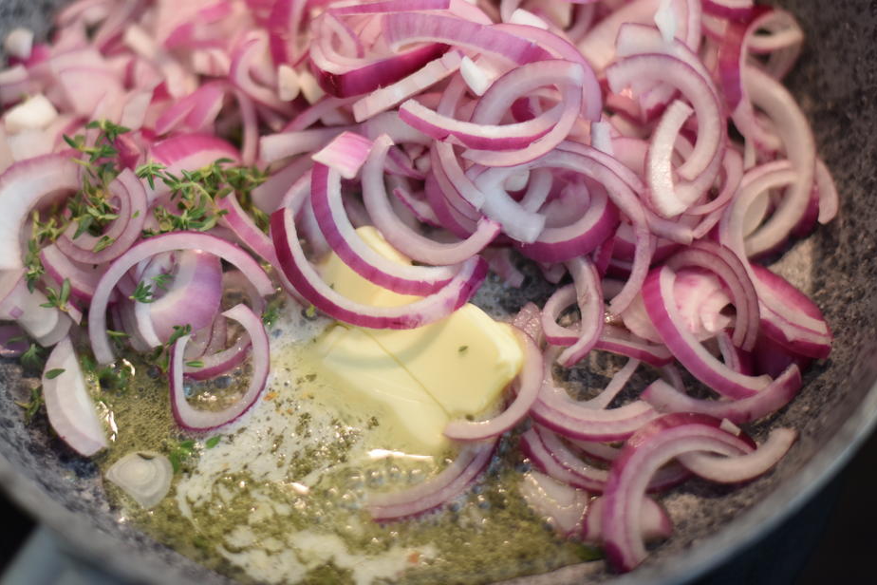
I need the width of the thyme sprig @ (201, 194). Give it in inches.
0.6 in
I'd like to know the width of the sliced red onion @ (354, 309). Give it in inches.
1.8 in
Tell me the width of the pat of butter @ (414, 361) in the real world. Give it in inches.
1.5 in
